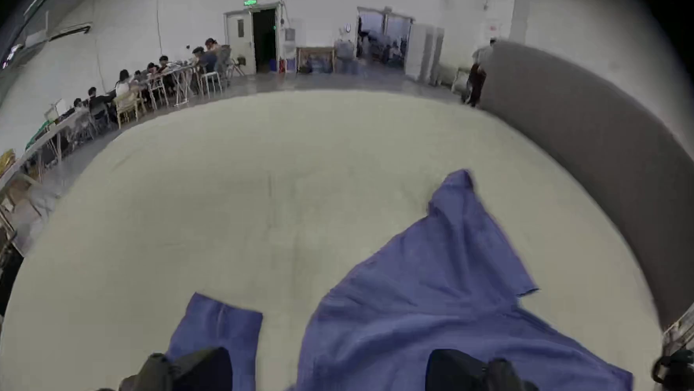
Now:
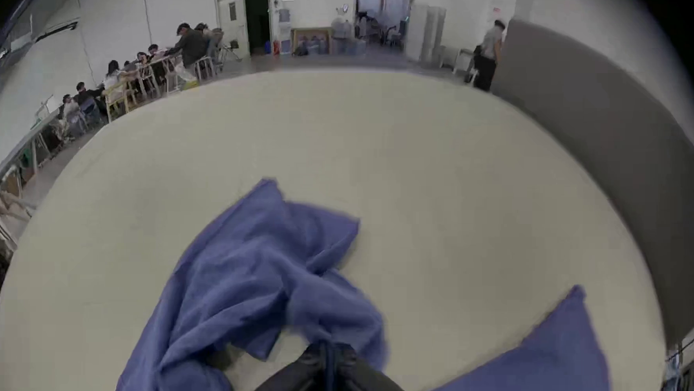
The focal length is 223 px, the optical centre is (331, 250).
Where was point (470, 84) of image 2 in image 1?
[468, 101]
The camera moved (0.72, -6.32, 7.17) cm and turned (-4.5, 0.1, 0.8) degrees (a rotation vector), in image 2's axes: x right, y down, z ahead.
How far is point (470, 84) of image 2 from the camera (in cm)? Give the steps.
In image 1: (468, 101)
Lens distortion: too large to triangulate
Estimated depth: about 317.5 cm
